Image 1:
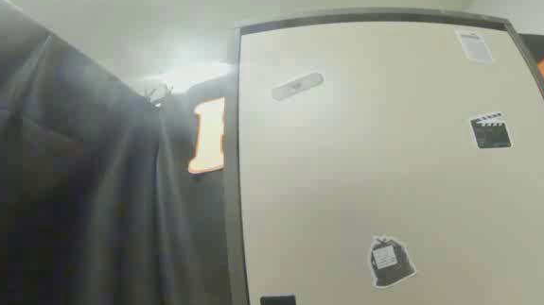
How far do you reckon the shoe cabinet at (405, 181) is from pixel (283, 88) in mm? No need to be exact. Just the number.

152

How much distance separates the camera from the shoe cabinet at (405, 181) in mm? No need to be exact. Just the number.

237

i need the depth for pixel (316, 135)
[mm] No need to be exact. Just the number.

270

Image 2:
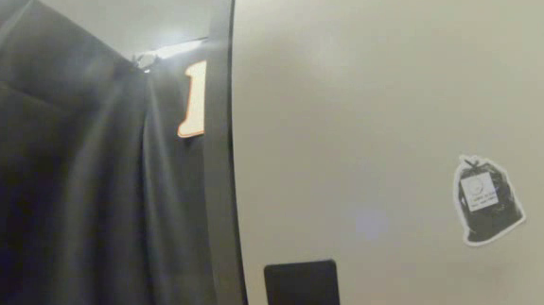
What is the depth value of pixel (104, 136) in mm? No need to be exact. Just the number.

771

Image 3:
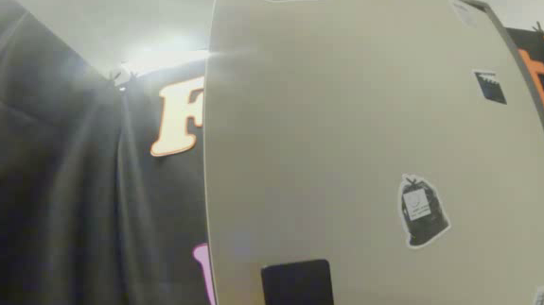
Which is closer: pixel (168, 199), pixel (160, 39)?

pixel (168, 199)

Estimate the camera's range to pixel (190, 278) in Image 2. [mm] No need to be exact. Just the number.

682

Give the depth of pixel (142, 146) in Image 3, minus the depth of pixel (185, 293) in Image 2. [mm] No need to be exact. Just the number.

236

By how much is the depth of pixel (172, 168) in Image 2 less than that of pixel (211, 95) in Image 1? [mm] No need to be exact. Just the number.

276

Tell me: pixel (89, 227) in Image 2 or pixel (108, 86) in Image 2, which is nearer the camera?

pixel (89, 227) in Image 2

